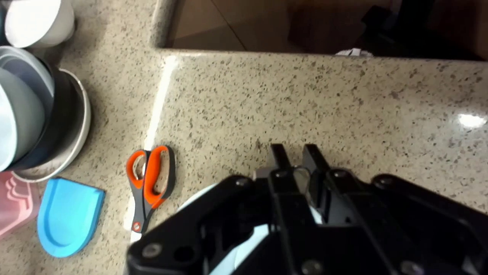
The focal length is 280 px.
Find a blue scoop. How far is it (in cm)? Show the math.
Position in the image: (71, 201)
Edge pixels: (56, 256), (77, 183)
Size in the image = sqrt((77 - 56)^2 + (256 - 183)^2) = 76 px
True size: about 10.4 cm
Distance from the camera = focal length * true size / size in the image = 280 * 10.4 / 76 = 38.3 cm
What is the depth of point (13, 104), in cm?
33.9
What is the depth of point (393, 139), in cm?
28.9
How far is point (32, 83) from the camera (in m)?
0.383
